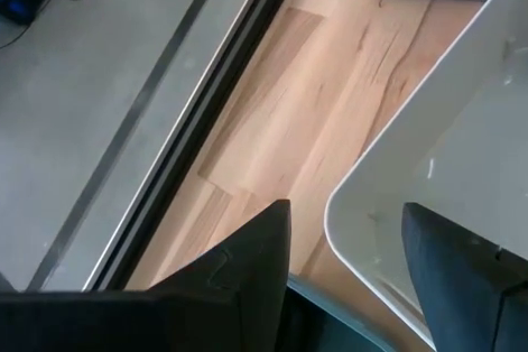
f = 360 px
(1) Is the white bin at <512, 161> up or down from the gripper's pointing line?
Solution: down
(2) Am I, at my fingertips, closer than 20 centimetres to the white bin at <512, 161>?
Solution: yes
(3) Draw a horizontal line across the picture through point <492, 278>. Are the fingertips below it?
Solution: no
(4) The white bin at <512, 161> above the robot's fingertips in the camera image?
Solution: yes
